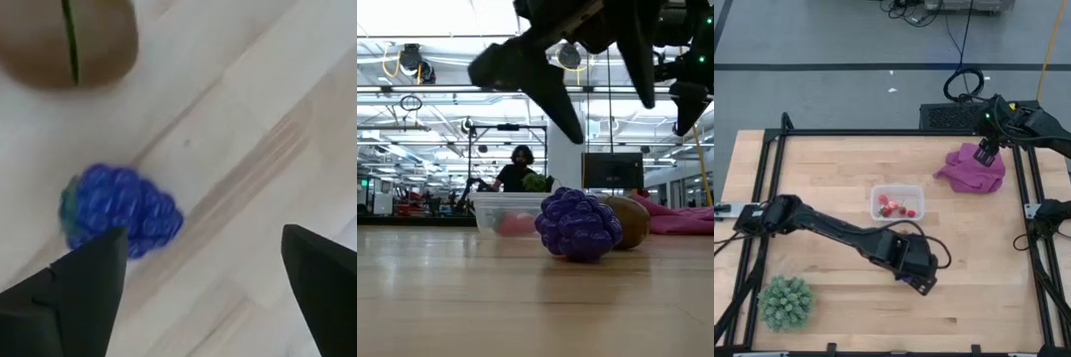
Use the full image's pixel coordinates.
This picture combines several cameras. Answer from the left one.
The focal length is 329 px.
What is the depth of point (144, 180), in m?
0.160
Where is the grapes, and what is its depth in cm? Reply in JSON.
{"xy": [121, 210], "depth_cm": 14.9}
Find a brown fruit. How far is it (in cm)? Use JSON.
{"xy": [58, 40], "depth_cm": 13.0}
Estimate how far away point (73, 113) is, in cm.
17.5
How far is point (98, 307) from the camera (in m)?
0.078
